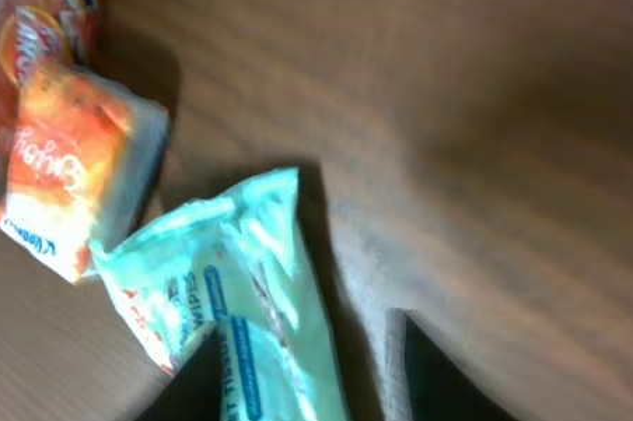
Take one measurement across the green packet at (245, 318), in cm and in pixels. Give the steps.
True span ≈ 6.0 cm
Endpoints: (140, 340), (321, 303)
Span in the image = √((321 - 140)² + (340 - 303)²) = 185 px
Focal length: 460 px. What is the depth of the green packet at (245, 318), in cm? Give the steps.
Depth = focal length × true span / span in the image = 460 × 6.0 / 185 = 14.9 cm
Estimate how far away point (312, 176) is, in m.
0.17
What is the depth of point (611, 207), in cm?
13.8
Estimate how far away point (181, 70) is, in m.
0.18
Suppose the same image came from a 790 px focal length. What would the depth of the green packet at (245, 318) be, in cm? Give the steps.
Depth = focal length × true span / span in the image = 790 × 6.0 / 185 = 25.6 cm
